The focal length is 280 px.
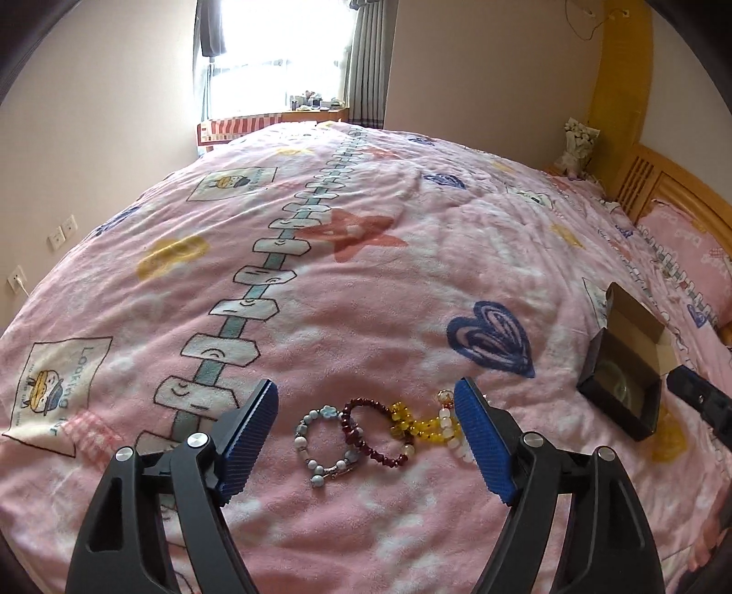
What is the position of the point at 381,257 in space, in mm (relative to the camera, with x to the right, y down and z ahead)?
(24, -80, 387)

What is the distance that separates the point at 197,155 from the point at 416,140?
1.59 meters

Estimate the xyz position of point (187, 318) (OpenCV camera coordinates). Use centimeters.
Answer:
(-20.6, 0.4, 28.3)

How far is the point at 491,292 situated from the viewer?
0.37m

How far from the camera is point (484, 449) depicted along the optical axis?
82 mm

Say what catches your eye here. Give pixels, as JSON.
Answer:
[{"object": "box", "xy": [620, 370]}, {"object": "pale blue bracelet", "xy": [326, 446]}]

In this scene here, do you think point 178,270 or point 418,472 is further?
point 178,270

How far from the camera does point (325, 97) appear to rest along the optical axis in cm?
180.8

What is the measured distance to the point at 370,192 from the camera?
1.834 ft

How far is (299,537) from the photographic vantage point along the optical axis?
0.515 feet

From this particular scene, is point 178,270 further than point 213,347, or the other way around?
point 178,270

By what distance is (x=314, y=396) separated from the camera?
0.24 meters

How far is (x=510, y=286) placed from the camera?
1.254 feet

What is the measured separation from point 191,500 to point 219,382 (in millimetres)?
205

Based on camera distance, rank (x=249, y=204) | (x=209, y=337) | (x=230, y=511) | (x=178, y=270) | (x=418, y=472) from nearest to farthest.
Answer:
(x=230, y=511), (x=418, y=472), (x=209, y=337), (x=178, y=270), (x=249, y=204)

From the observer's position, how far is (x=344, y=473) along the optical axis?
0.20m

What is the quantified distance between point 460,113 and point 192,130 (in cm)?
184.0

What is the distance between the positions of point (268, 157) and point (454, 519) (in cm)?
85.8
